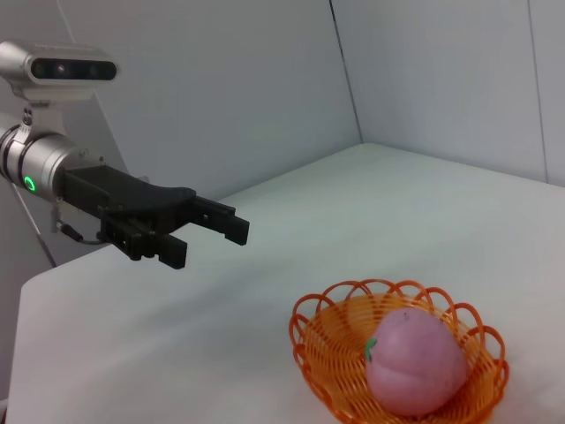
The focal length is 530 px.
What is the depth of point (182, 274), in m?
0.652
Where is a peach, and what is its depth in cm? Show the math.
Pixel: (415, 360)
Opposite edges: (371, 390), (452, 333)
Size in pixels = √((452 − 371)² + (390 − 333)²) = 99 px
Real size ≈ 6.2 cm
Distance from the camera = focal length × real size ÷ size in pixels = 530 × 6.2 ÷ 99 = 33.2 cm
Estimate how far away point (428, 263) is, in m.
0.508
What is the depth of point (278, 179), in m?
0.898
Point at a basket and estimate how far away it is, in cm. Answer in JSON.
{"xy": [327, 329], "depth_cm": 41.4}
